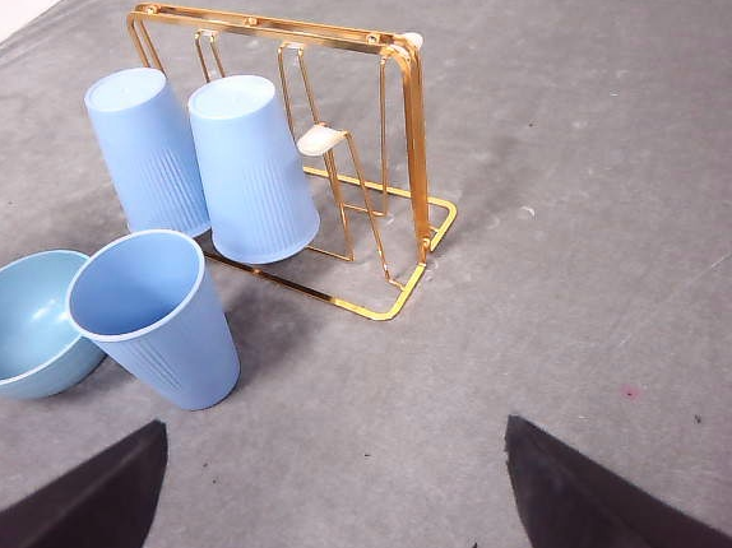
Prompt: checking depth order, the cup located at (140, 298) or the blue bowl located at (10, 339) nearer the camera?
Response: cup

